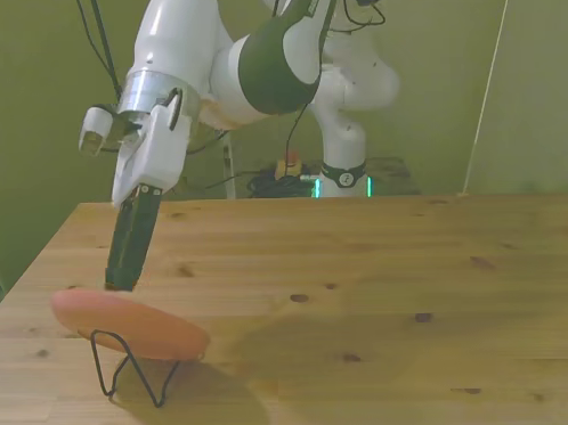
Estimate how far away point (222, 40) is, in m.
0.54
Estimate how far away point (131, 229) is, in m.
0.42
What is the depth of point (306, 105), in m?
0.51
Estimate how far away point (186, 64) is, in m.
0.47
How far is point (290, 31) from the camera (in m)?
0.48
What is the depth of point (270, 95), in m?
0.48
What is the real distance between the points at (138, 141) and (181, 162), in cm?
10.5
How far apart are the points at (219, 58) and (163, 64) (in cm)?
8.2
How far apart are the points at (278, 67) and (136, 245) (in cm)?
23.4
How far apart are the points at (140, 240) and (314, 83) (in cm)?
25.5
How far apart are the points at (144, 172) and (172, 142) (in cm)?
3.7
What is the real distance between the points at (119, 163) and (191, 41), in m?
0.17
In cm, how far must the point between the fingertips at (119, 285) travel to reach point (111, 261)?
4.8
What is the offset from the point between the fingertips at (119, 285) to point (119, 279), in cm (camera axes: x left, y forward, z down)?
-1.6, -4.5, -1.1
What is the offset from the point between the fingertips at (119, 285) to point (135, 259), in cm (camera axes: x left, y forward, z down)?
-2.9, -4.0, -3.0
